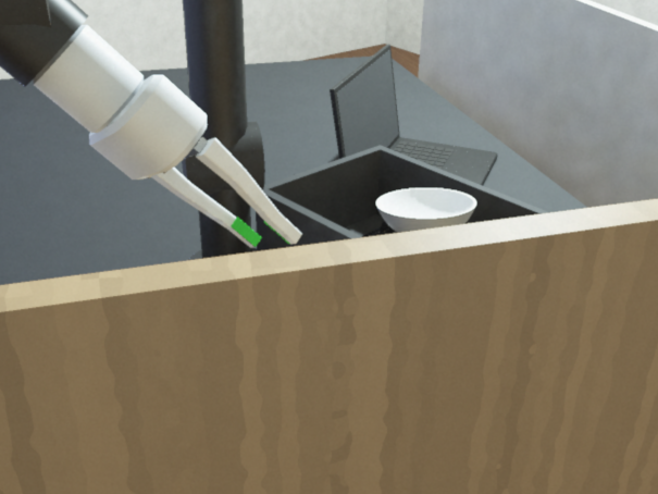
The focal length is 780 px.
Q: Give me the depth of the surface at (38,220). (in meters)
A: 1.28
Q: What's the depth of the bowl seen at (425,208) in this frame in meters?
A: 1.14
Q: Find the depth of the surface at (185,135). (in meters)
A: 0.57
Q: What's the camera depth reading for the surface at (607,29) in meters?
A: 1.41
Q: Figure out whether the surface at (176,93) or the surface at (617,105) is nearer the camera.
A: surface at (176,93)
